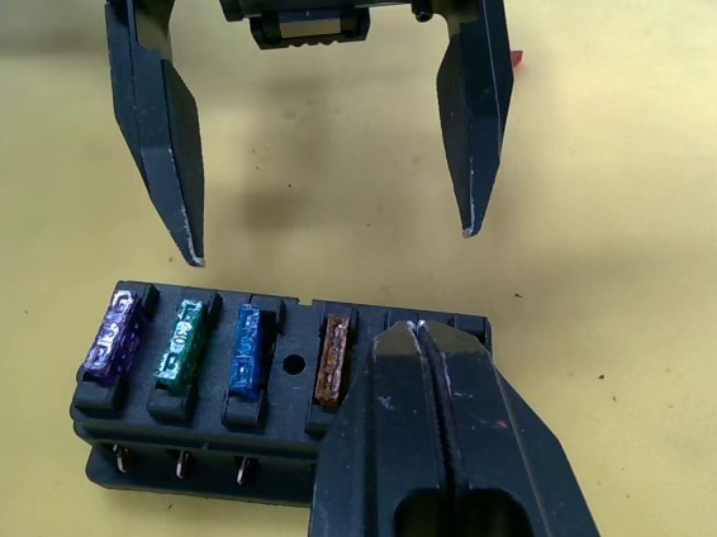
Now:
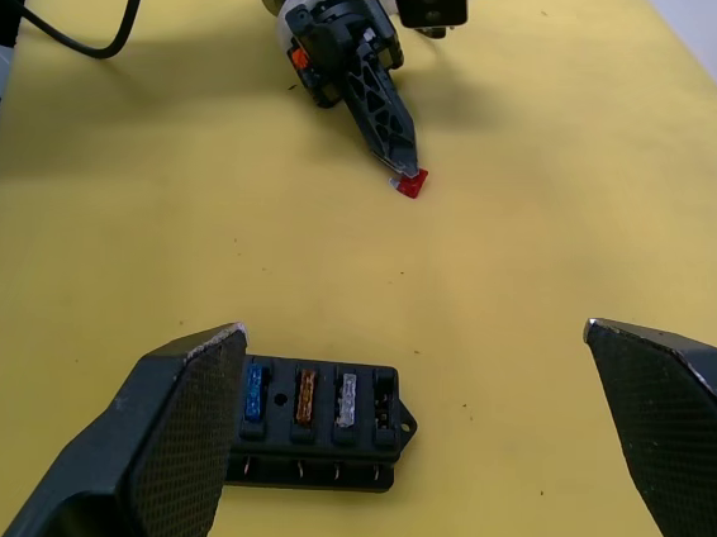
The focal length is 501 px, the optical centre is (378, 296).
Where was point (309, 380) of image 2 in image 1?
[339, 333]
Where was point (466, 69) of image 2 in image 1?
out of view
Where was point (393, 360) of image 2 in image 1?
[480, 307]
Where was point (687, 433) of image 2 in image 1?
on the gripper
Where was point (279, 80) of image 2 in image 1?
out of view
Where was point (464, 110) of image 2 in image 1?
out of view
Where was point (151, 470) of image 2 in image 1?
on the gripper
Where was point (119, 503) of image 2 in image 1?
on the gripper
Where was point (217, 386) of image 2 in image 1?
on the gripper
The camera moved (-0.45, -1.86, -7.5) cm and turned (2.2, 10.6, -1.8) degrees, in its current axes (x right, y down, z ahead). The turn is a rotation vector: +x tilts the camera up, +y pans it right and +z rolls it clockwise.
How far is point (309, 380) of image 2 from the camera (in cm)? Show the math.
Match in image 1: (339, 333)
Lens distortion: small
Corrected for the turn = (339, 333) rotated by (-2.2, -10.6, 1.8) degrees = (241, 351)
Parallax in x = 241 - 309 = -68 px
Pixels from centre = 241 - 378 = -137 px
Depth = (focal length · move right - pixels from centre · move ahead) / parallax = (501 · (-0.45) - (-137) · (-7.5)) / (-68) = (-225.45 - 1027.5) / (-68) = -1252.95 / (-68) = 18.4 cm
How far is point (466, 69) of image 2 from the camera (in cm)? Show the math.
Match in image 1: out of view, so can't triangulate
Depth by eye ≈ 34.0 cm
